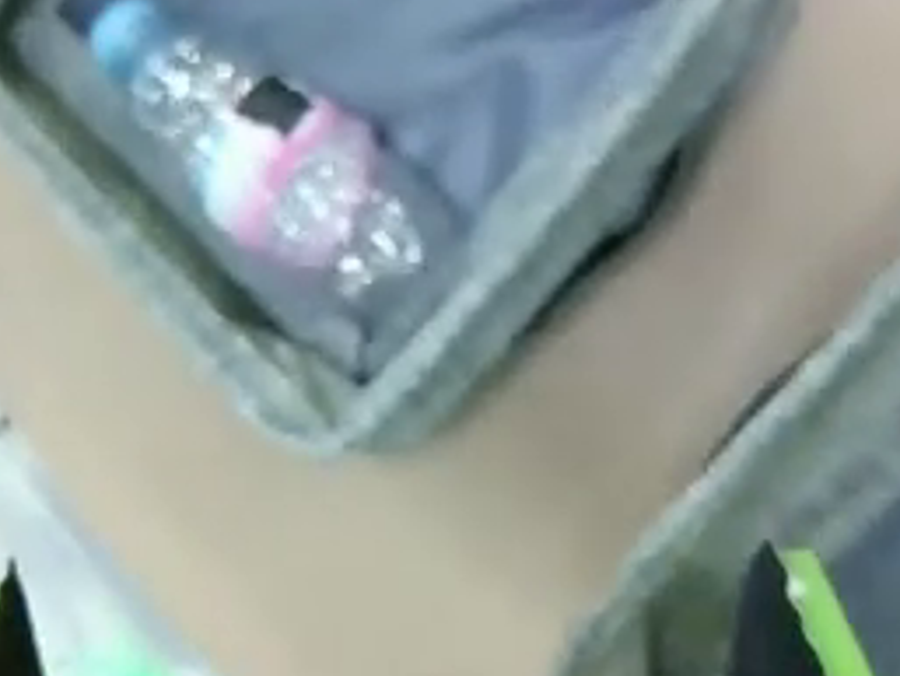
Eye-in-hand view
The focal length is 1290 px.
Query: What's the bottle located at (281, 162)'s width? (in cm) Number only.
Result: 5
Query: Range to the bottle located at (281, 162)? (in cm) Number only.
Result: 42
